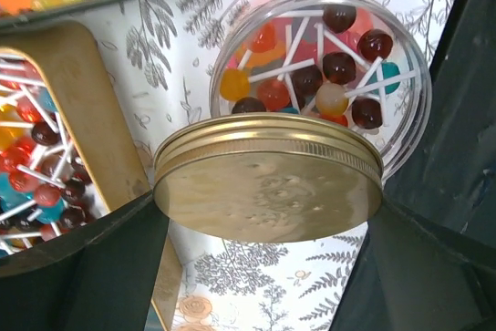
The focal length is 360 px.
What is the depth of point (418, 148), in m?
0.218
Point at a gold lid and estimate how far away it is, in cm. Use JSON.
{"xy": [254, 178], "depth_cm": 11.4}
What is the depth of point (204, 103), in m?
0.195
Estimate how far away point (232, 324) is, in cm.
30.0
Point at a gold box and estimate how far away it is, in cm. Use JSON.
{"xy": [64, 53], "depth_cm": 14.9}
